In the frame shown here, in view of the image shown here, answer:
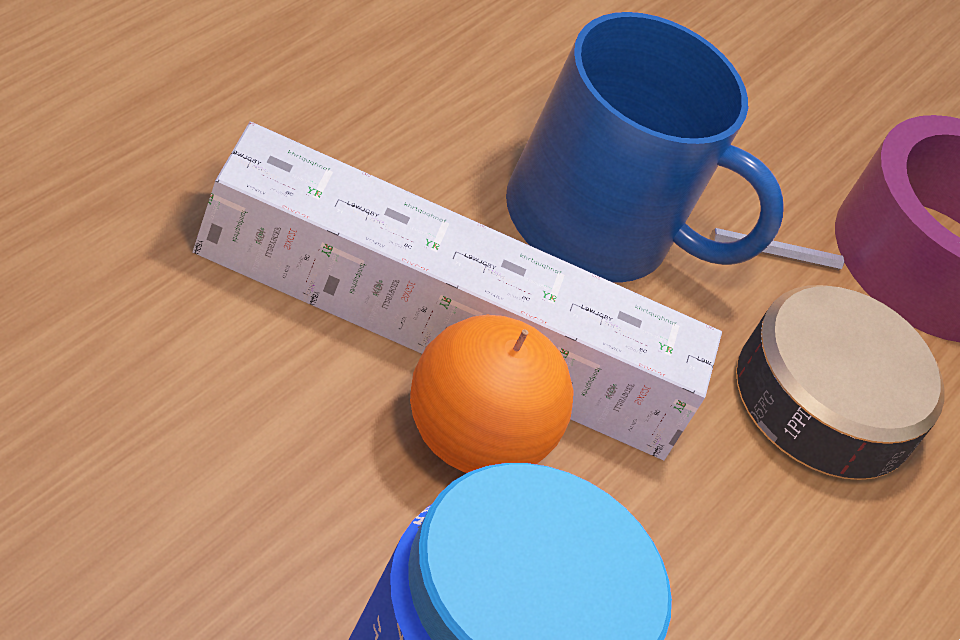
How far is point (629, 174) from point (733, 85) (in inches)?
2.66

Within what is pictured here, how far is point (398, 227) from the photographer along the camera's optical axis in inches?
30.65

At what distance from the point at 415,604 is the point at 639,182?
0.287 meters

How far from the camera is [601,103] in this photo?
799mm

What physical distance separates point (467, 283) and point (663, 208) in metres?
0.107

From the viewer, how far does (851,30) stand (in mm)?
1049

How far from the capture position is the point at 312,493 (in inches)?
28.98

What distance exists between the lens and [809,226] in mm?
932

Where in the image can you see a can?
(840, 382)

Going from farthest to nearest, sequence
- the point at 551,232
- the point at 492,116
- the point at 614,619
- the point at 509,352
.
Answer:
the point at 492,116, the point at 551,232, the point at 509,352, the point at 614,619

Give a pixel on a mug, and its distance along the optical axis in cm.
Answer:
(626, 170), 81.2 cm

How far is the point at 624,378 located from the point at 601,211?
87mm

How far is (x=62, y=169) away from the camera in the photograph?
802 millimetres

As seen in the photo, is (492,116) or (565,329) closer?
(565,329)

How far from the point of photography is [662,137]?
79.7 centimetres

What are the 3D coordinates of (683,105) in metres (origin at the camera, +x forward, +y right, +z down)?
(0.870, 0.090, -0.095)

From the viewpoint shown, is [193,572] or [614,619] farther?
[193,572]

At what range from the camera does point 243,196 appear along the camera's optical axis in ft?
2.512

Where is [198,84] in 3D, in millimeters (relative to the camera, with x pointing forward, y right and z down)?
(860, -124, -103)
